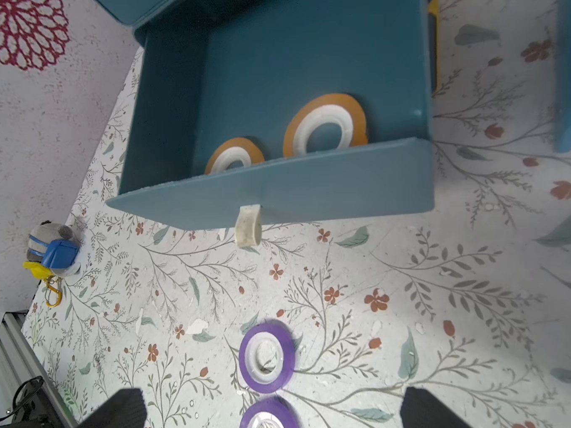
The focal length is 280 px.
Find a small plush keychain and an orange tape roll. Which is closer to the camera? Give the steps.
Small plush keychain: at (53, 248), depth: about 44.8 cm
Orange tape roll: at (332, 109), depth: about 17.6 cm
Depths: 17.6 < 44.8
Answer: orange tape roll
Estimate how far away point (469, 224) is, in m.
0.198
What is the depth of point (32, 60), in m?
0.515
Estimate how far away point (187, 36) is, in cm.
24.0
